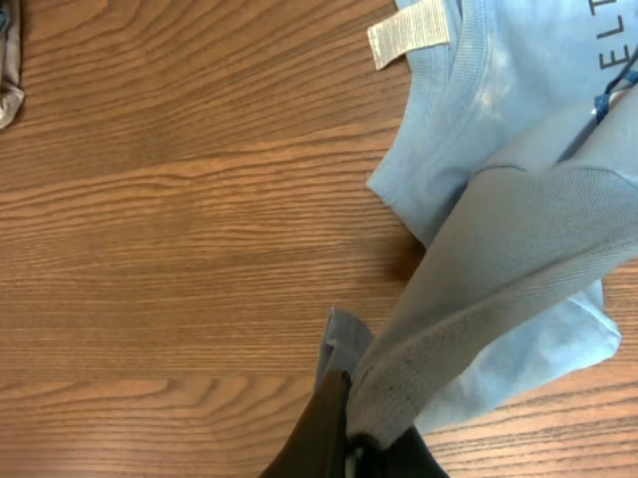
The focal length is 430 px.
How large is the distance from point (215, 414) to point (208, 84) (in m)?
0.241

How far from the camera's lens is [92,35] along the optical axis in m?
0.321

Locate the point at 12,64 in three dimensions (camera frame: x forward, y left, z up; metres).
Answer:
(0.336, 0.223, 0.128)

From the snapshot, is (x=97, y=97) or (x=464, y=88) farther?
(x=97, y=97)

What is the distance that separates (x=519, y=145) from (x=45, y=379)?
16.27 inches

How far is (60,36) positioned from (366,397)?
36.4 cm

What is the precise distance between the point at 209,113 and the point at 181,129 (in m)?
0.024

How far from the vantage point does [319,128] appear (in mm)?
277

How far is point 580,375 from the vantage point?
24.5 centimetres

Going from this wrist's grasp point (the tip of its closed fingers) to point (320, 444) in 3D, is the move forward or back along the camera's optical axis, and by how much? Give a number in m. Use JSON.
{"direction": "back", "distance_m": 0.032}

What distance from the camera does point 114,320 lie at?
0.353 metres

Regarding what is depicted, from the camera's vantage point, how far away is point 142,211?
12.94 inches

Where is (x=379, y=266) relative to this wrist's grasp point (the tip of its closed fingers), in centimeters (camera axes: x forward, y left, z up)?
(18.2, -3.1, 1.6)

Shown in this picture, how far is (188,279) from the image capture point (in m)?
0.325

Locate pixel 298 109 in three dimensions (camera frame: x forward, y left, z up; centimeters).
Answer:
(28.0, 1.3, 8.3)

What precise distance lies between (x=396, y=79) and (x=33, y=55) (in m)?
0.274

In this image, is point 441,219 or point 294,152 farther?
point 294,152

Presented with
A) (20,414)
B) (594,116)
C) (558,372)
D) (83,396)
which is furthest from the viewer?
(20,414)

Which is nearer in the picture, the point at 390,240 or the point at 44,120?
the point at 390,240

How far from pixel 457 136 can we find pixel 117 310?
28.3 cm

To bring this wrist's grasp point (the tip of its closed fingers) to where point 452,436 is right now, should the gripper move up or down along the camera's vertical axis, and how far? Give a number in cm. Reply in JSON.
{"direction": "down", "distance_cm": 9.7}

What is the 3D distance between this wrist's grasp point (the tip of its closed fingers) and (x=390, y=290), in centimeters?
18.6

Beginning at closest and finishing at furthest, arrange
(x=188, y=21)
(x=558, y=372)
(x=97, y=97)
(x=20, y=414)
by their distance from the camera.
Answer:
(x=558, y=372) → (x=188, y=21) → (x=97, y=97) → (x=20, y=414)

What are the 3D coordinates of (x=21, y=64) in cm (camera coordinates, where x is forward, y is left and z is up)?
(34.4, 22.2, 13.2)

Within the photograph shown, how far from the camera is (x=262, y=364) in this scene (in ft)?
1.035

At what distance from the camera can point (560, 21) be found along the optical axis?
0.223m

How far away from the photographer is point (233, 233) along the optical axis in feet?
1.008
